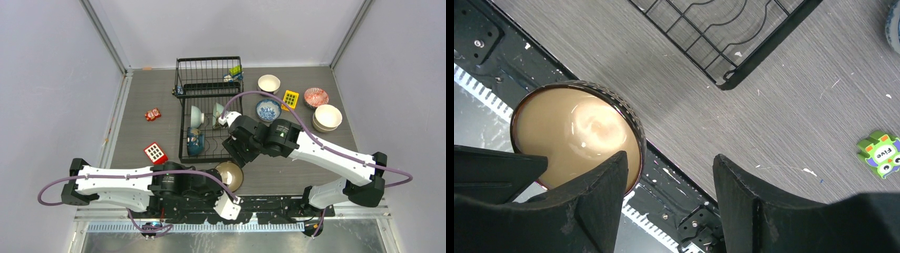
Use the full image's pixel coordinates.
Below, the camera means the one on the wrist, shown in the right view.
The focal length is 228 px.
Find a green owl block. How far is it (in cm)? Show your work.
Location: (883, 153)
Edges: (878, 131), (878, 175)
Size in the image = 175 - 131 = 44 px
Physical size ≈ 7.1 cm
Depth = focal length * physical size / size in the image = 228 * 7.1 / 44 = 36.8 cm
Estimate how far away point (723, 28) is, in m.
0.316
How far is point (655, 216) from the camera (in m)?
0.414
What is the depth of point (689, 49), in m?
0.326
